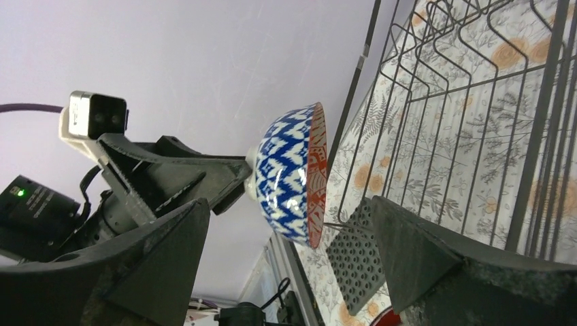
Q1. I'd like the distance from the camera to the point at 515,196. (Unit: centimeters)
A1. Roughly 28.4 cm from the viewpoint.

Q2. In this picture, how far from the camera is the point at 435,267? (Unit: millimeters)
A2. Around 83 mm.

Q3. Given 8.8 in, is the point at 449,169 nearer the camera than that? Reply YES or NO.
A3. NO.

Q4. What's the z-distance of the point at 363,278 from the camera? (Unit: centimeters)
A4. Its depth is about 41.9 cm.

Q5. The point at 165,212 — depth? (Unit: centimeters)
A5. It's about 22.8 cm away.

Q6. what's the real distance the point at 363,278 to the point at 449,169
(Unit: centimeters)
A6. 19.1 cm or so.

